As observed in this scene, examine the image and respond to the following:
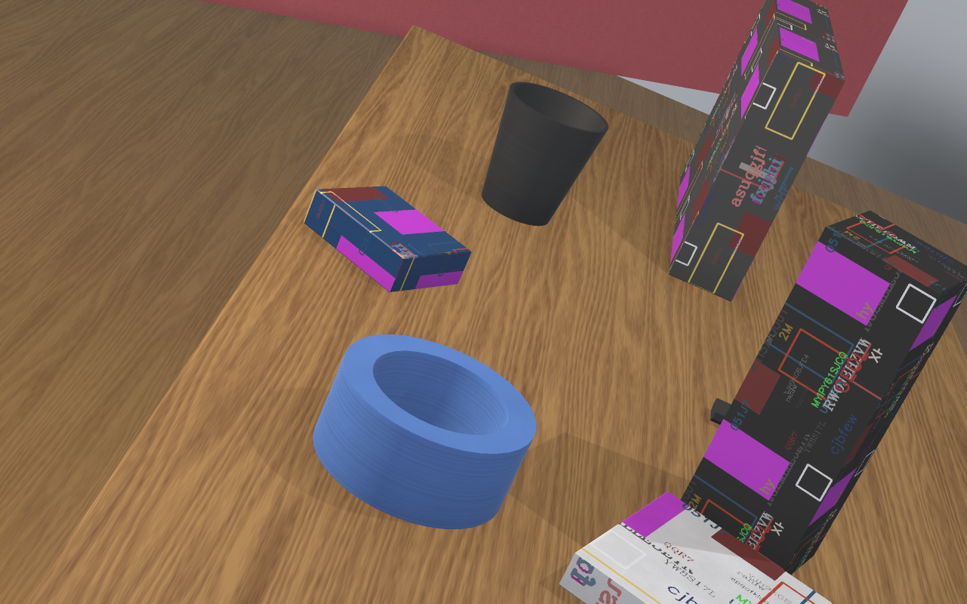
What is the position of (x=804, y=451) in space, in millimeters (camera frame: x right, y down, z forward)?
(172, 80, 852)

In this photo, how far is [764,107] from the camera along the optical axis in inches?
47.08

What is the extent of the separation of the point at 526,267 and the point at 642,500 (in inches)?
11.12

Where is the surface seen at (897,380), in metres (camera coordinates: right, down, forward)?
(0.216, 0.041, 0.834)

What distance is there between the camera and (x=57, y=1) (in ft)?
13.215

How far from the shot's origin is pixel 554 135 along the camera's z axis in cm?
118.9

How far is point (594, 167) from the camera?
4.664 ft

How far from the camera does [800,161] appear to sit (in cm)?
120.7

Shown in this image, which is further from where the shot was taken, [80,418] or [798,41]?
[80,418]

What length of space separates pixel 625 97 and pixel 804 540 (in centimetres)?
451.8

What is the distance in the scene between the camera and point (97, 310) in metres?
2.761

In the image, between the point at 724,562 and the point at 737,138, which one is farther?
the point at 737,138

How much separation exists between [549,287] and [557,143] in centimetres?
12.0

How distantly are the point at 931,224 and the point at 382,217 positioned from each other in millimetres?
4628

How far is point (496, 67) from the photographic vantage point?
1580 millimetres

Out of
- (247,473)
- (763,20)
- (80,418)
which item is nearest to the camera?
(247,473)

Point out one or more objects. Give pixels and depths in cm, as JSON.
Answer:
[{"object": "box", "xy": [826, 386], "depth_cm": 84.0}]

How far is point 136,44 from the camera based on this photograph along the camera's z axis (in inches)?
156.52
